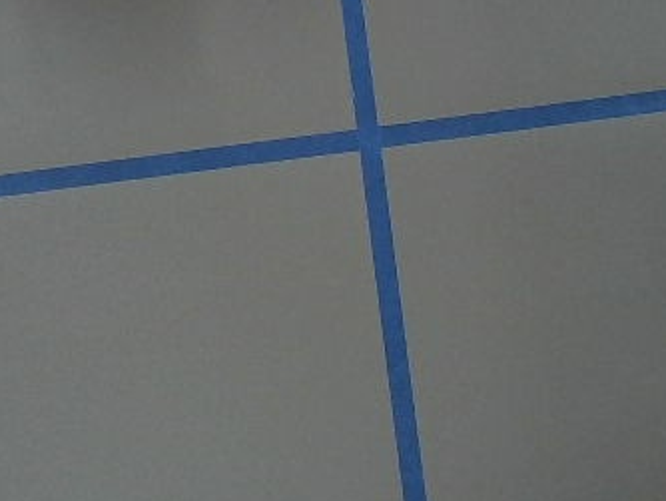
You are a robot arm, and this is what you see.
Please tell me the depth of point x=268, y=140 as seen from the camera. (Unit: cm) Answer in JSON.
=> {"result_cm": 42.3}
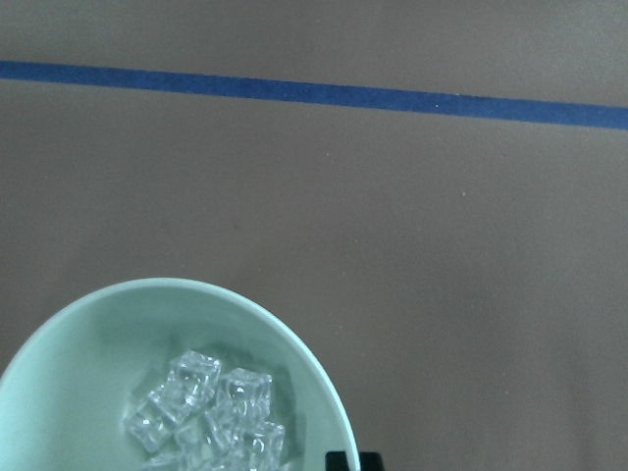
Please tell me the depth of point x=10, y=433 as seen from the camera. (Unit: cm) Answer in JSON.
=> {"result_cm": 16.5}
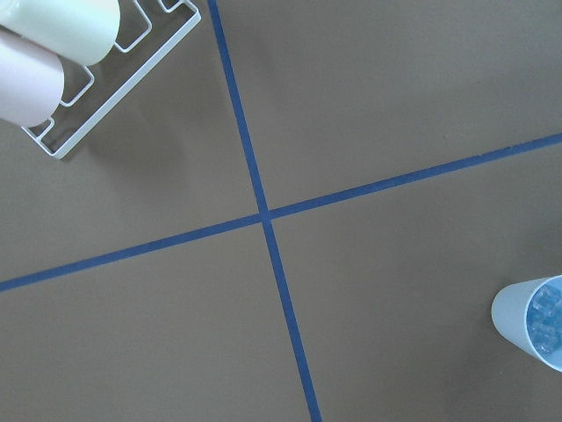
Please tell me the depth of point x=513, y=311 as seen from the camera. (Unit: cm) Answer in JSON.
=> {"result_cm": 35.3}
